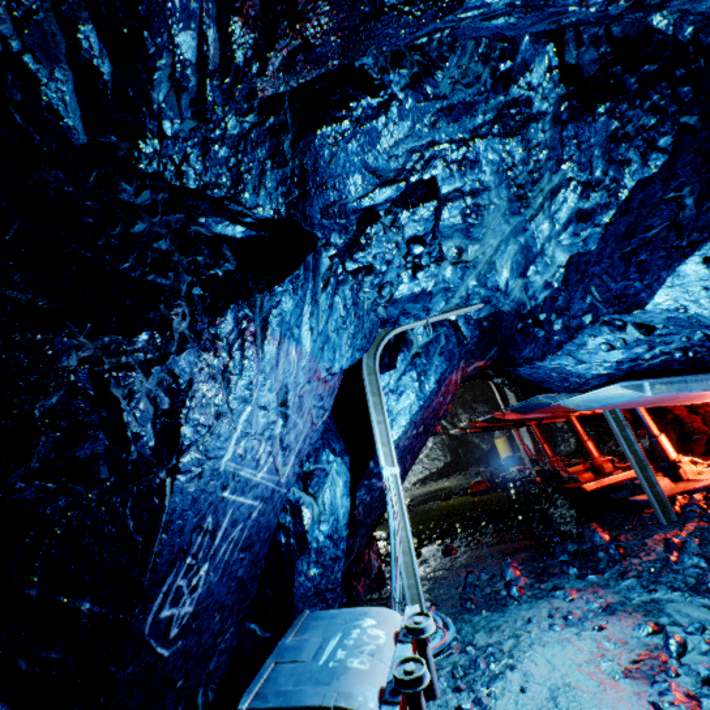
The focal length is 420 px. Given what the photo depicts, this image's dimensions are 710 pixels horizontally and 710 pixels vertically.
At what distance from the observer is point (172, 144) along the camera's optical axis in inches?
101

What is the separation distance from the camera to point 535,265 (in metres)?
4.45

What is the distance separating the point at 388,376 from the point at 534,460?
1119 centimetres

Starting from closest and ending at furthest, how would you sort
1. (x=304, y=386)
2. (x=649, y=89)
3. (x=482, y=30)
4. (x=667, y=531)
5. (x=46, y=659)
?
(x=482, y=30) → (x=46, y=659) → (x=649, y=89) → (x=304, y=386) → (x=667, y=531)

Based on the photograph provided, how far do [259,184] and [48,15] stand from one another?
6.66 feet

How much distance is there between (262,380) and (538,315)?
336 cm

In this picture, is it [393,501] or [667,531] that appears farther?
[667,531]

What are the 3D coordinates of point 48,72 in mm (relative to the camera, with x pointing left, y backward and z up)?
(885, -1255, 817)

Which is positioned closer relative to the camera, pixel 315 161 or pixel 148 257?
pixel 148 257

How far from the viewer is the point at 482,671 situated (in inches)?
150

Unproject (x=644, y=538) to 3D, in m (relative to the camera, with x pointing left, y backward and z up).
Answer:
(-3.95, -5.53, -2.51)

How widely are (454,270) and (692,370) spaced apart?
2843mm

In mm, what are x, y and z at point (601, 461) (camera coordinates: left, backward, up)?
(-5922, -9814, -2564)

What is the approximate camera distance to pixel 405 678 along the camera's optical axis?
299cm

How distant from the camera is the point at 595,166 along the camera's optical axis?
354cm

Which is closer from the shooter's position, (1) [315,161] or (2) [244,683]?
(1) [315,161]

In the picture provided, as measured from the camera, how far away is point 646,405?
224 inches

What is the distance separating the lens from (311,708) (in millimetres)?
2924

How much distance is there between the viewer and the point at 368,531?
638 centimetres

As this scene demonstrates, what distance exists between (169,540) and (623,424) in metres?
6.18

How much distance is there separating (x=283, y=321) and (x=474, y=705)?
11.6ft

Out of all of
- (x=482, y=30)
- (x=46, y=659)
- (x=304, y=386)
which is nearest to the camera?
(x=482, y=30)

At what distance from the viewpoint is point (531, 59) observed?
303 centimetres
